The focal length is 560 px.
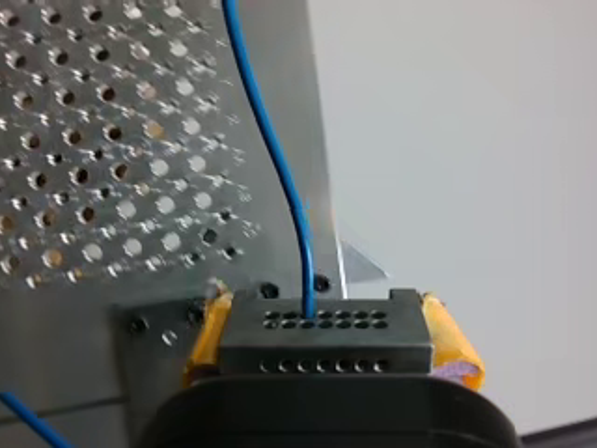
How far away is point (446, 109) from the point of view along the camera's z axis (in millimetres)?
342

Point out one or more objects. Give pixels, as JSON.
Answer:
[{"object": "connector", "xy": [327, 340]}]

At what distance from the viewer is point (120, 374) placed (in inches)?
11.94

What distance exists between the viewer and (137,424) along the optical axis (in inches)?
11.98

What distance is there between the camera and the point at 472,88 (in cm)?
34.5

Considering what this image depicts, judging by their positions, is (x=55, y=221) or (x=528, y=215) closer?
(x=55, y=221)

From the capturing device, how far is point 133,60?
29.9cm

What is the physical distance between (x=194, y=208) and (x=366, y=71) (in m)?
0.127

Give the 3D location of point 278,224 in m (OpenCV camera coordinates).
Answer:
(-0.011, 0.001, 0.316)

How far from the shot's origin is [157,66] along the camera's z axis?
302 millimetres

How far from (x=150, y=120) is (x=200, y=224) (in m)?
0.061

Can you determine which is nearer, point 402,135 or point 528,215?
point 402,135

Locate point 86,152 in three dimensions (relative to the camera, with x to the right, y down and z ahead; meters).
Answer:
(-0.110, -0.037, 0.297)

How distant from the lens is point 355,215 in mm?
338

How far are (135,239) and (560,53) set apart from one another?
11.17 inches

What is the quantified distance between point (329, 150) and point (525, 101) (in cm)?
13.1

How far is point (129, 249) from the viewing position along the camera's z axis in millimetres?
302

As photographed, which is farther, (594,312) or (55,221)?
(594,312)
